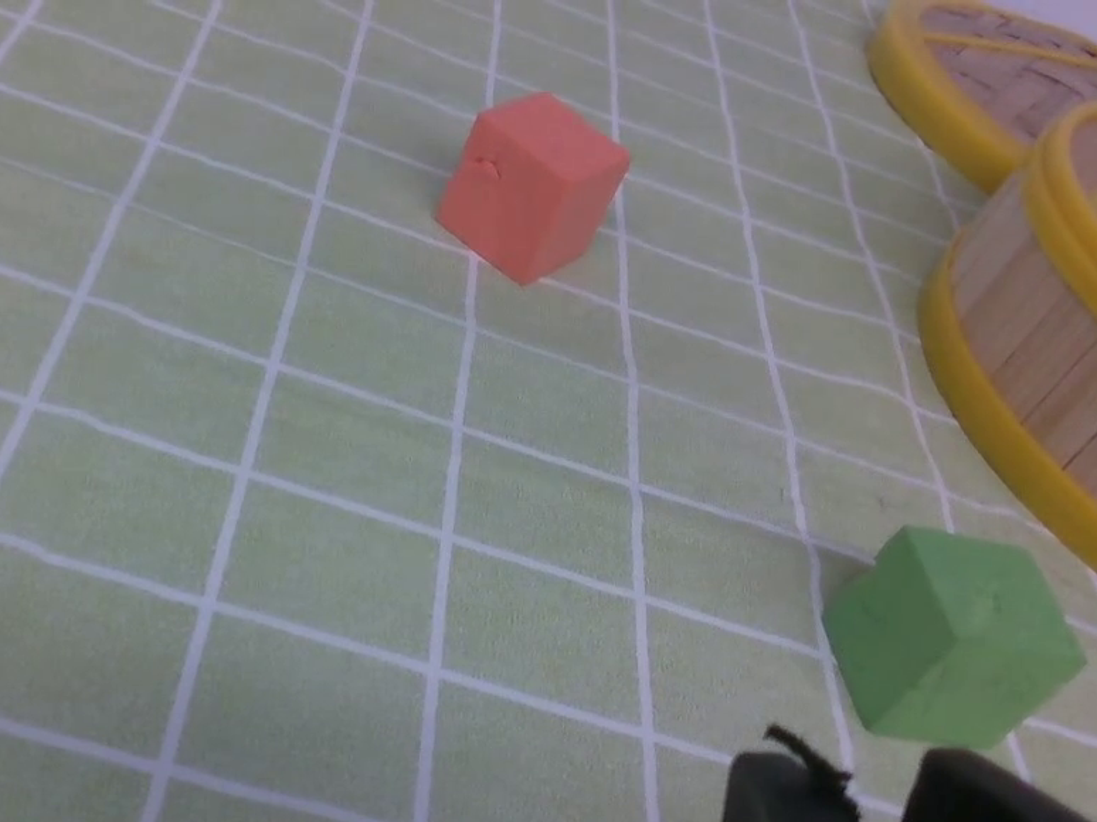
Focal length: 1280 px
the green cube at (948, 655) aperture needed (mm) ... 52
